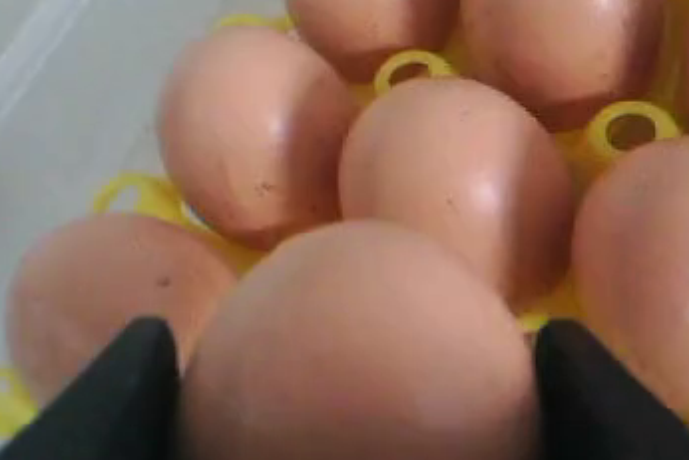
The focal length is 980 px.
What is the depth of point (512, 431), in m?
0.097
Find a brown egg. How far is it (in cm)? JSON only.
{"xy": [355, 429], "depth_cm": 9.1}
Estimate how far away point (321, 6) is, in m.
0.216
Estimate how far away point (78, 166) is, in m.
0.254
